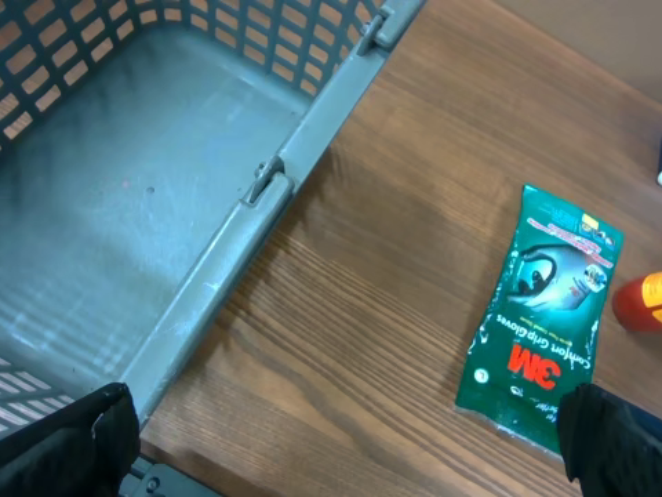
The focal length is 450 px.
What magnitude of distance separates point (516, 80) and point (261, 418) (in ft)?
1.796

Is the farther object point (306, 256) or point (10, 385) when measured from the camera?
point (306, 256)

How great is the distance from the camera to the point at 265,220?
0.558 ft

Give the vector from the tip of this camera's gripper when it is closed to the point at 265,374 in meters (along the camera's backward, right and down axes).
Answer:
(-0.324, -0.065, 0.083)

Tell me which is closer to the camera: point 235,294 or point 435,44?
point 235,294

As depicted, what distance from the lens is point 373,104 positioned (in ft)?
1.804

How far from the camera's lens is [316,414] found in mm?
415

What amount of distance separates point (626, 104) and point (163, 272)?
0.680 metres

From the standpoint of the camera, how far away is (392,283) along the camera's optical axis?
0.473m

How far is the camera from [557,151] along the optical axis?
584mm

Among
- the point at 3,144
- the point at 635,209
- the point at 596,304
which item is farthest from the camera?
the point at 635,209

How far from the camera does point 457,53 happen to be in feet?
2.001

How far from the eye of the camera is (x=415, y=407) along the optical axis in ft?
1.421

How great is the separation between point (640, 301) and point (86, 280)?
1.856ft

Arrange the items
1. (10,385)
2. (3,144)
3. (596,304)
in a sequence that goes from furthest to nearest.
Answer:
(596,304)
(3,144)
(10,385)

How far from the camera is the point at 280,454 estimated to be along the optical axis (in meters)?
0.398

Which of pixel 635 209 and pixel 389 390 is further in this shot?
pixel 635 209

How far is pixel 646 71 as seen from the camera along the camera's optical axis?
25.07 inches

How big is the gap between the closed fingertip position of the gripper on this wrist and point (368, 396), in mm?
352

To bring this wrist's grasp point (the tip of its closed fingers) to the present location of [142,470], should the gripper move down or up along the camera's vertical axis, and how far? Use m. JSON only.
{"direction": "down", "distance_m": 0.141}

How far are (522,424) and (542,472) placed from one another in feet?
0.188

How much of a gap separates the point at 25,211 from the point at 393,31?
1.215 ft

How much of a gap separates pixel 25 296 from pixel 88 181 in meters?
0.116

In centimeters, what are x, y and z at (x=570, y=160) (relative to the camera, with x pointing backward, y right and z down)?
(-58.2, 32.1, -11.8)

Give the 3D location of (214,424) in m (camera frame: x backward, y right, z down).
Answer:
(-0.397, -0.102, 0.155)

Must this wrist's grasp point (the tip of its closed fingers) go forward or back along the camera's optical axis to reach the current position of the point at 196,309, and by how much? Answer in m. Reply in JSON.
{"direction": "forward", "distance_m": 0.058}

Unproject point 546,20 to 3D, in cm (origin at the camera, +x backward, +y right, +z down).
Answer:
(-65.1, 32.4, -34.3)
